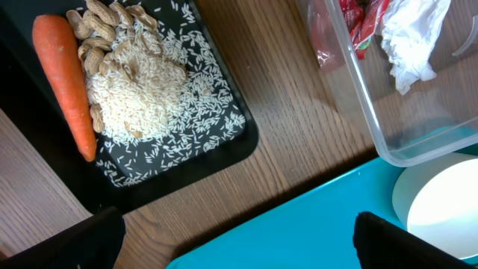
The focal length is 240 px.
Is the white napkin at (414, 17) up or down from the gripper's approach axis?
In gripper coordinates, the vertical direction toward the white napkin at (414, 17) is up.
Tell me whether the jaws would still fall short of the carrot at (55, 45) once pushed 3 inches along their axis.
Yes
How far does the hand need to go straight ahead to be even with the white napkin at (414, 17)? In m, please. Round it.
In the gripper's forward direction, the gap from the tips to the white napkin at (414, 17) measures 0.16 metres.
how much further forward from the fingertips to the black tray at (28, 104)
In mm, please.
Looking down the gripper's axis, the fingertips are behind the black tray at (28, 104) by 142 millimetres.
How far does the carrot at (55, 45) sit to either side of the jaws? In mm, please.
In the left-right direction, the carrot at (55, 45) is displaced from the claw by 152 millimetres left.
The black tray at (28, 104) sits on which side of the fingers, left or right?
To reach the black tray at (28, 104), the hand has to go left.
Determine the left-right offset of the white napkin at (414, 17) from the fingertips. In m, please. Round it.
The side-to-side move that centers the gripper on the white napkin at (414, 17) is 0.15 metres right.
